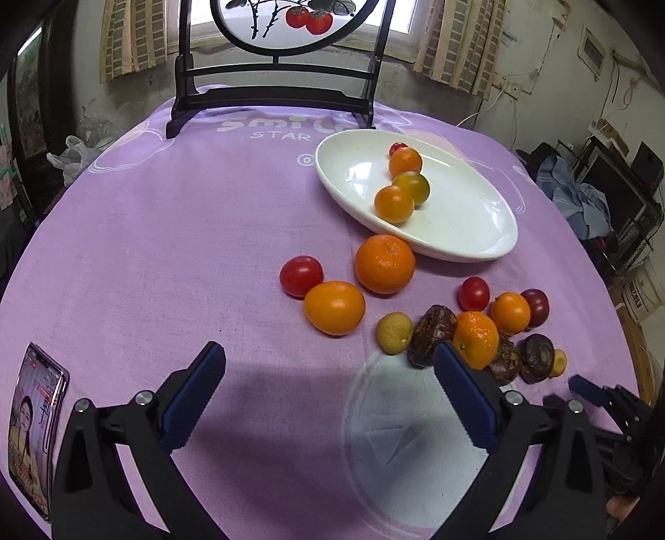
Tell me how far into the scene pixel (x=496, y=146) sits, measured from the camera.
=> Estimated at 19.3 inches.
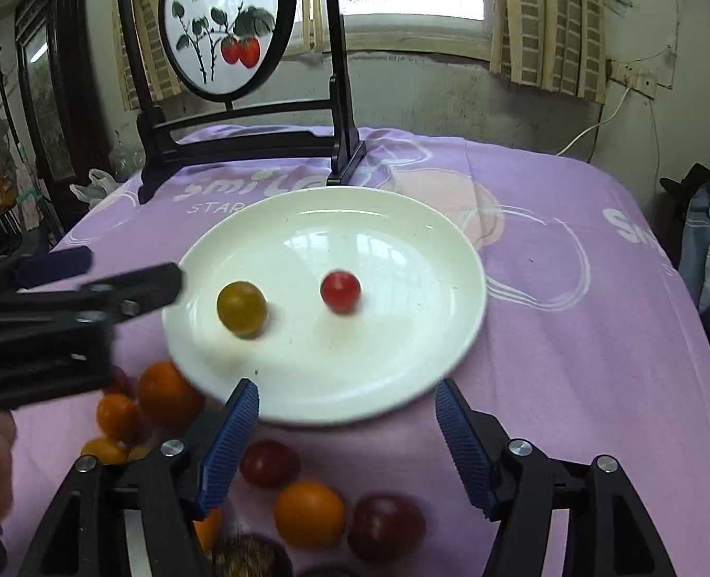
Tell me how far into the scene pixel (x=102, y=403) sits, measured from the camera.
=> Estimated at 6.6 inches.
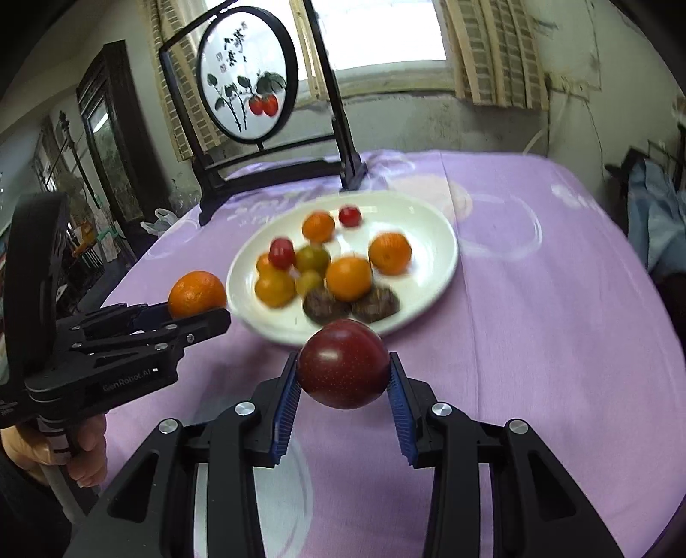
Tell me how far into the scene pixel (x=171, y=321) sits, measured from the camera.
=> Estimated at 5.2 inches.
